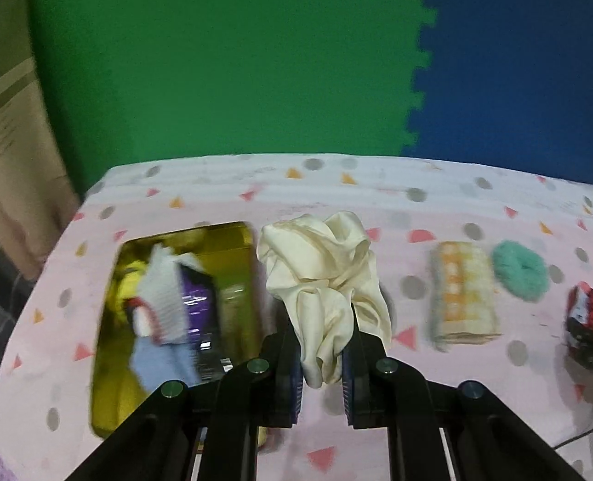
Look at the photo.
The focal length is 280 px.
Operator: What's the camera's distance to the spot at (x=188, y=155)? A rough figure will do. Tell me briefly.
Robot: 0.50 metres or so.
Operator: depth check: the spot at (x=486, y=142) vs the spot at (x=350, y=238), which is farther
Tell me briefly.
Robot: I think the spot at (x=486, y=142).
Operator: From where the camera stands, is the spot at (x=188, y=146) or the spot at (x=290, y=80) closer? Tell me briefly.
Robot: The spot at (x=290, y=80) is closer.
Operator: Tell me the distance between the camera and the spot at (x=149, y=164). A rough figure will do. Tell me briefly.
Robot: Depth: 0.51 metres.
Operator: how far away is the spot at (x=551, y=309) from the camera in this shot
A rough figure will do. Tell me briefly.
Robot: I'd say 0.24 metres.
Operator: Let me check the distance from the spot at (x=149, y=164) to the spot at (x=551, y=309). A rough figure will do. Tell me briefly.
Robot: roughly 0.72 metres
